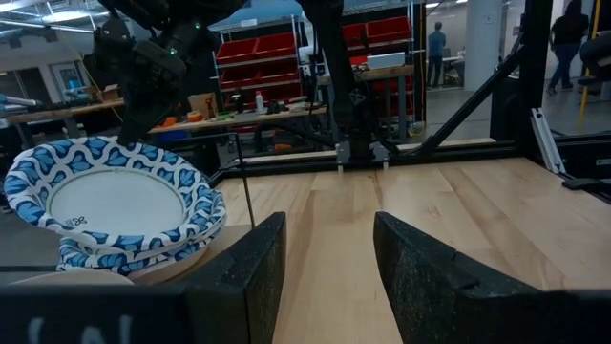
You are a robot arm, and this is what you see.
depth of the point at <184, 127> relative to the point at <239, 212>, how much more
A rough figure will do. Don't use digits. -> Seven feet.
depth of the point at <378, 33> relative to the point at <203, 15>, how much more
A rough figure will do. Don't use digits. -> Nine feet.
Would you say the point at <276, 75> lies more than 4 feet from where the camera is? Return a boolean. -> True
